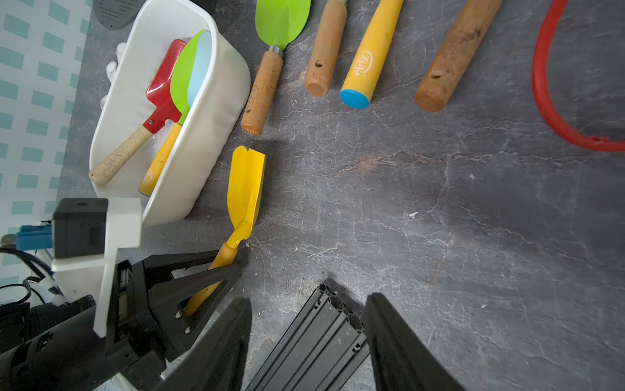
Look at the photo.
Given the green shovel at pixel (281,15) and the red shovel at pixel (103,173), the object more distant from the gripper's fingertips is the red shovel.
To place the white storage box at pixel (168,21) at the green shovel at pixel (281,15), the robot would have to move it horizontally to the right in the image.
